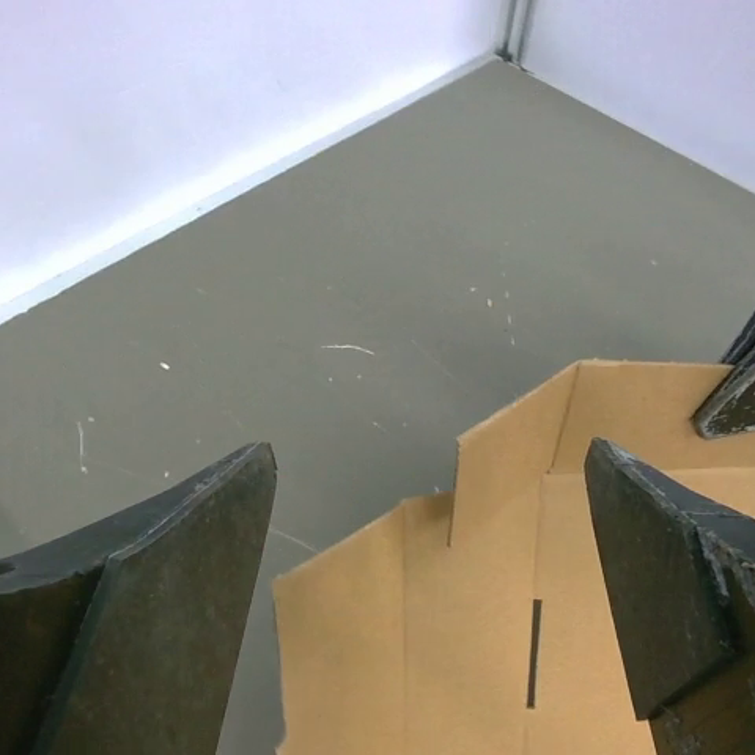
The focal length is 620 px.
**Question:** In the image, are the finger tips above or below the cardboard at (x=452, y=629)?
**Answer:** The finger tips appear above the cardboard at (x=452, y=629) in the image.

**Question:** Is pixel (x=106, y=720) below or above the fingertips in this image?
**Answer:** Pixel (x=106, y=720) appears below the fingertips in the image.

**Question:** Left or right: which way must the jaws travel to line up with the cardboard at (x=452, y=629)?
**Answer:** In the photo, the cardboard at (x=452, y=629) is found to the right of the gripper.

